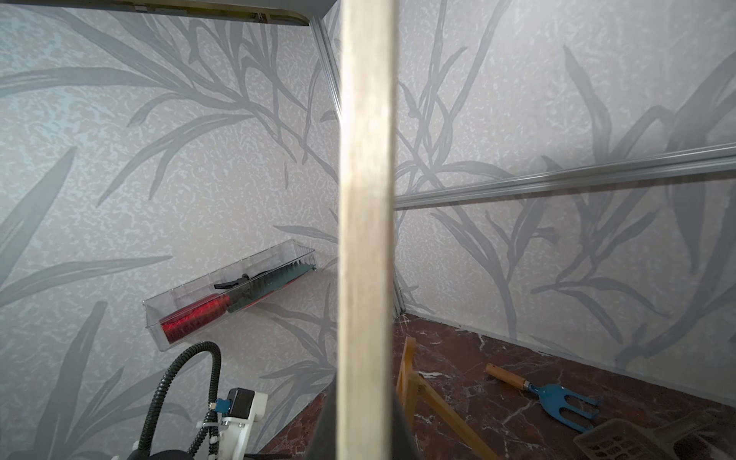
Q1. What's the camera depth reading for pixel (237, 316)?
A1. ~0.656 metres

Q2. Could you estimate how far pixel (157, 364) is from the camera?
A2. ~0.554 metres

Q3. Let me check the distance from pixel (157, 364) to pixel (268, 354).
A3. ~0.241 metres

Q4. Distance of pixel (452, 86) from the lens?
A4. ~0.583 metres

